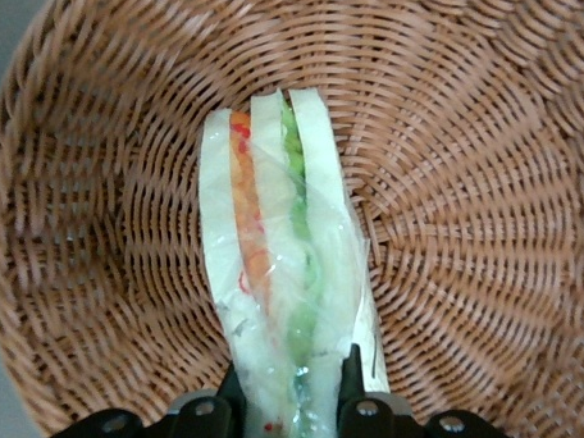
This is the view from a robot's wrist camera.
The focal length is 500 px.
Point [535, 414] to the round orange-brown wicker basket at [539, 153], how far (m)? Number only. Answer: 0.118
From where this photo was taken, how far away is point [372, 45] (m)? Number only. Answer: 0.215
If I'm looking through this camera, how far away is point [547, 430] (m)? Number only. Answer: 0.210
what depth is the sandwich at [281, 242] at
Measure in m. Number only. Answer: 0.151
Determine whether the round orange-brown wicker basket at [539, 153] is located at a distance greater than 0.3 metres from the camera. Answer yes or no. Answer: no
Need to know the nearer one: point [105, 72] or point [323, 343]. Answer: point [323, 343]
